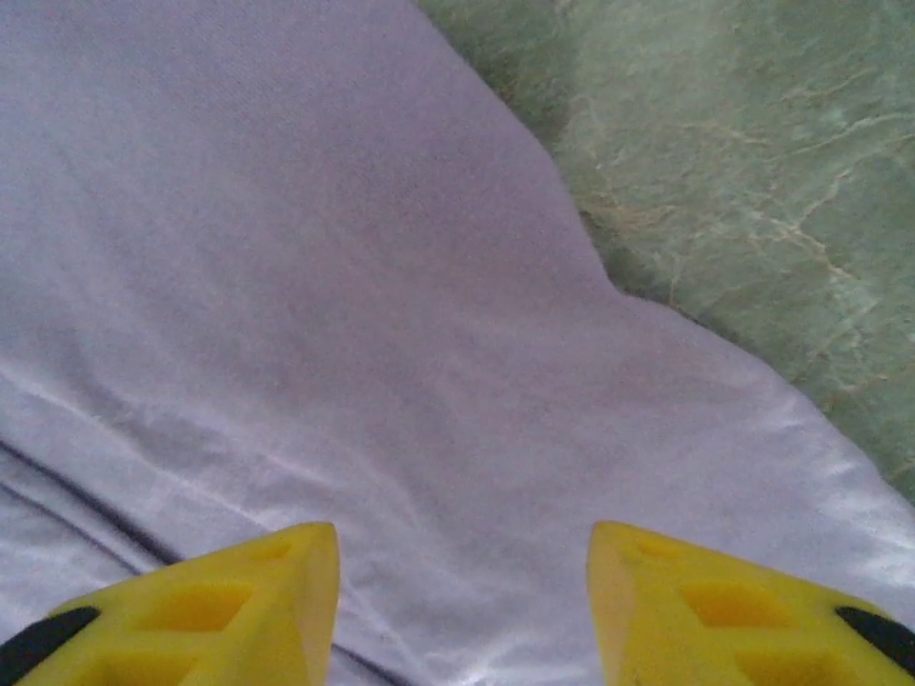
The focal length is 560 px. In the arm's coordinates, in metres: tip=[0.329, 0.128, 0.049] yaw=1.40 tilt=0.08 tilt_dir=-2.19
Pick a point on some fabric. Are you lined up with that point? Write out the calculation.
Fabric: at (306, 292)
Going straight down, the gripper lands at: (476, 436)
Error right in the picture ≈ -0.034 m
Error up in the picture ≈ 0.034 m
Picture right, in the arm's axes = (cos(yaw), sin(yaw)) = (cos(1.40), sin(1.40)) = (0.170, 0.985)
Picture up, in the arm's axes = (-sin(yaw), cos(yaw)) = (-0.985, 0.170)
Move = error right × picture right + error up × picture up = -0.034 × (0.170, 0.985) + 0.034 × (-0.985, 0.170) = (-0.039, -0.028) m
New position = tip + move = (0.329, 0.128) + (-0.039, -0.028) = (0.290, 0.100) m
Length of the move = √((-0.039)² + (-0.028)²) = 0.048 m
Lined up (within 0.02 m)? 0.048 ≥ 0.02, so no
